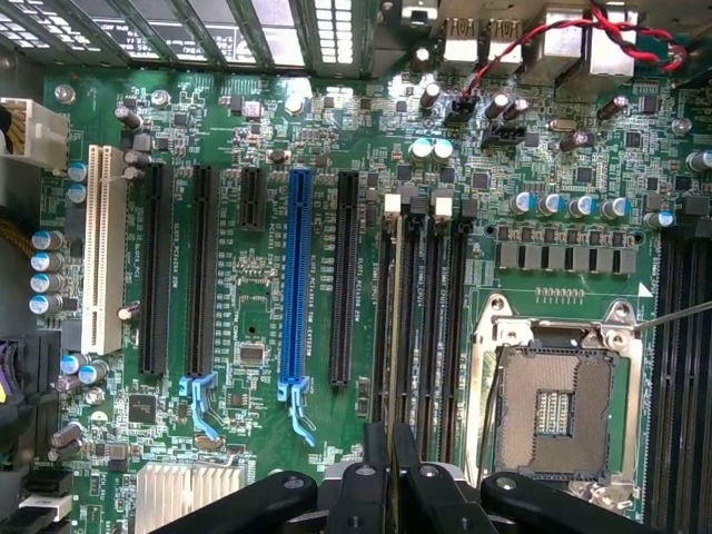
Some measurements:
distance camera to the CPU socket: 194 mm
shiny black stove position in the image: not visible
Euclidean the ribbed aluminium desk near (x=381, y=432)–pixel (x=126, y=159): ribbed aluminium desk not found
